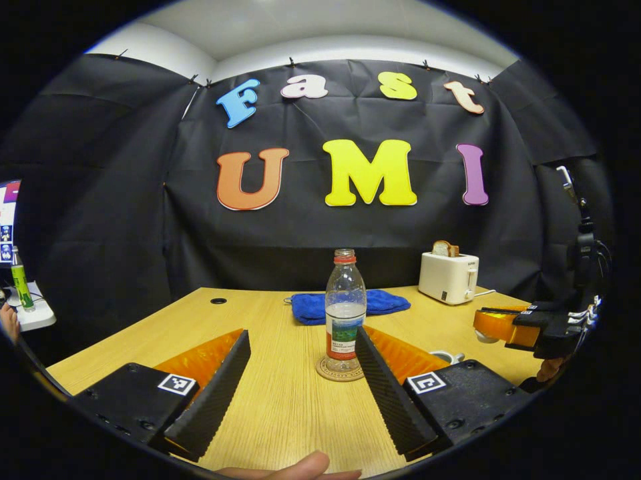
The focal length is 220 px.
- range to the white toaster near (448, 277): 21.8 inches.
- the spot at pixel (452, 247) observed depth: 24.2 inches.
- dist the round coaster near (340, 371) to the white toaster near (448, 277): 18.3 inches.
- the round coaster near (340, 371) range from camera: 10.5 inches.
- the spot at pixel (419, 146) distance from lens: 28.7 inches.
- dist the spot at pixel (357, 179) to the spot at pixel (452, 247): 16.7 inches.
